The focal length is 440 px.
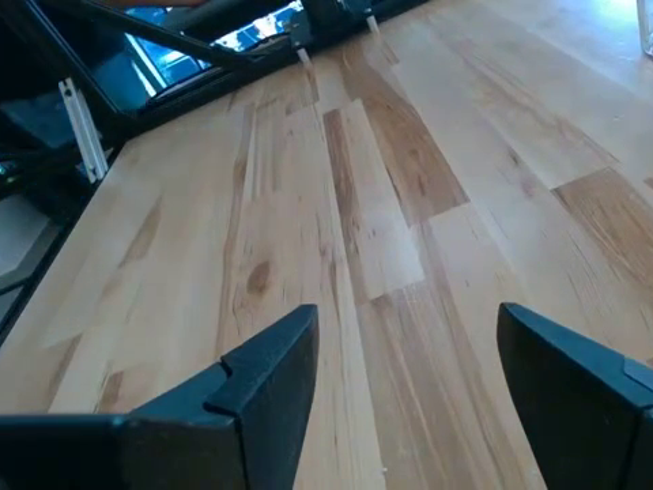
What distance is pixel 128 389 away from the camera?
29.5 centimetres

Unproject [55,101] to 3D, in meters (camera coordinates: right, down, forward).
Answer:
(-0.444, -0.237, 0.779)

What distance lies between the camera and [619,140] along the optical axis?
0.857 feet

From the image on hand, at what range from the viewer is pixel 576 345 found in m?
0.077

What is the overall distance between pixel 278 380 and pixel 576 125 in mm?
300

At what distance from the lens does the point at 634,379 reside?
2.51 inches

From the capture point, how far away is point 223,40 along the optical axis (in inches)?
39.38

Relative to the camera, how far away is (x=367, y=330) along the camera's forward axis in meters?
0.244

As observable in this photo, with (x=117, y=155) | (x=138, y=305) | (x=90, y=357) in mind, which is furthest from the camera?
(x=117, y=155)

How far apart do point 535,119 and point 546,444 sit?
0.293 metres

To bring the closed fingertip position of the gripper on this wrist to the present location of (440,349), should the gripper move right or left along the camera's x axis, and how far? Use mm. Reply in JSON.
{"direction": "right", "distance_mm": 34}

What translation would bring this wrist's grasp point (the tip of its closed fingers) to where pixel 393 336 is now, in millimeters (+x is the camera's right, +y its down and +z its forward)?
(14, 30, 126)

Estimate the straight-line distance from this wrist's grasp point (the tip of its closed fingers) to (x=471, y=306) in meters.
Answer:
0.129

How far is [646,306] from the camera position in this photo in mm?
182

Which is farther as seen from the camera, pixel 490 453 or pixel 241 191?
pixel 241 191

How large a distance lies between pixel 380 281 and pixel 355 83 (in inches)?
12.43

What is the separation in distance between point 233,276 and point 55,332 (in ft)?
0.558

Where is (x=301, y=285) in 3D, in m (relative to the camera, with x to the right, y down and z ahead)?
(-0.015, 0.026, 0.295)

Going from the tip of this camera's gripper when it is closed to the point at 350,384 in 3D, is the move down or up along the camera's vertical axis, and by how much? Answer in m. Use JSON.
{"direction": "down", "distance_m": 0.052}

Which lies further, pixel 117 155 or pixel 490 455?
pixel 117 155

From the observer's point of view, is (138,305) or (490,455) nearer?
(490,455)

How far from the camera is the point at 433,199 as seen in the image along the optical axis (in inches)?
11.81

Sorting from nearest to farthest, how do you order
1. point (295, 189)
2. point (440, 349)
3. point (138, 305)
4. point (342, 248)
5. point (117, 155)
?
1. point (440, 349)
2. point (342, 248)
3. point (138, 305)
4. point (295, 189)
5. point (117, 155)

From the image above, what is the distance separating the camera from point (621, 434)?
0.059m

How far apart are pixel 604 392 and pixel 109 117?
0.764m

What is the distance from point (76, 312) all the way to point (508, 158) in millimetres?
369

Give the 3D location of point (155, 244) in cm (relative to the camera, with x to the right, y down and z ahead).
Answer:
(-15.5, -0.1, 42.5)
